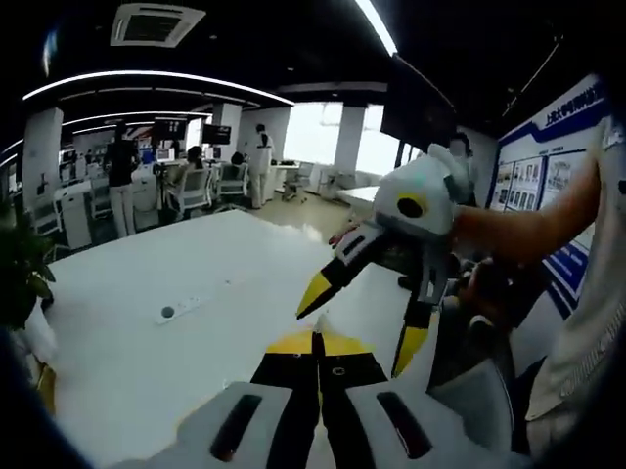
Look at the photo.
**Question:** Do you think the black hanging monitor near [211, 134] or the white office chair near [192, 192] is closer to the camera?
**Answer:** white office chair

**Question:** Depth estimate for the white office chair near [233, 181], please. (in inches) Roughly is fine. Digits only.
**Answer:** 117

